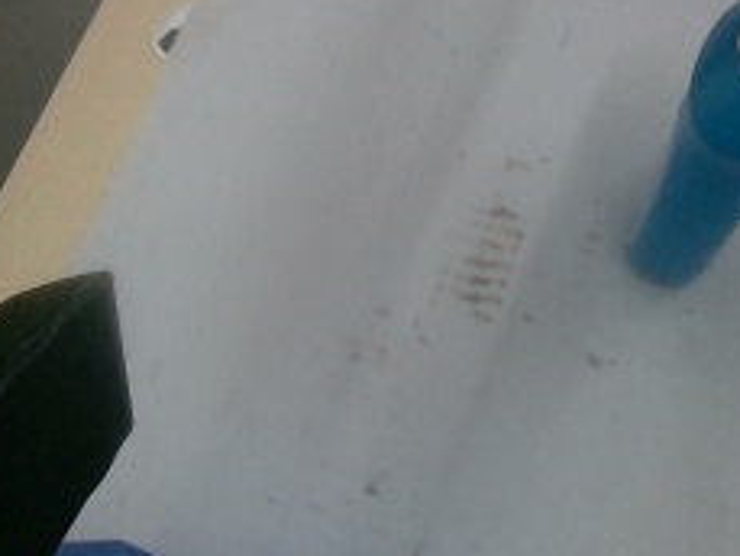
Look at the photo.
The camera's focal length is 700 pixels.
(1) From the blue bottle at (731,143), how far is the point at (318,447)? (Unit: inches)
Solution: Roughly 10.5 in
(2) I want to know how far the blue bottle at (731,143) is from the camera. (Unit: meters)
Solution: Roughly 0.257 m
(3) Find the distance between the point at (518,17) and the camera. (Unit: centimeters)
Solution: Roughly 46.9 cm
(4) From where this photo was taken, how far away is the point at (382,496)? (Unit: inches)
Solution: Roughly 15.5 in
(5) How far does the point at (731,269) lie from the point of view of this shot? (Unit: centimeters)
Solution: Roughly 39.7 cm
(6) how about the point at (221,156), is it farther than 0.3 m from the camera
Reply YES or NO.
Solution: YES
